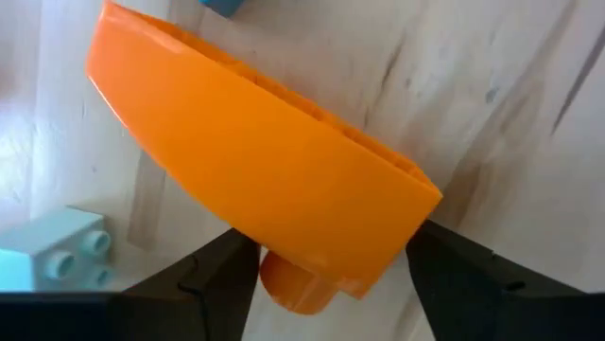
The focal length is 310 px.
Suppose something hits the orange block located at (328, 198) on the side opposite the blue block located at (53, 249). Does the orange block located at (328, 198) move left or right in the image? left
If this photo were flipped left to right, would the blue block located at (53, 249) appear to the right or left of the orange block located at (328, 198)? right
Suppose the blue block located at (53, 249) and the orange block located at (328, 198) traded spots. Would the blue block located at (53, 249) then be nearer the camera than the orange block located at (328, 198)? yes
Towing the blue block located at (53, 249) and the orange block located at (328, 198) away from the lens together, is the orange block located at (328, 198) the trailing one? yes
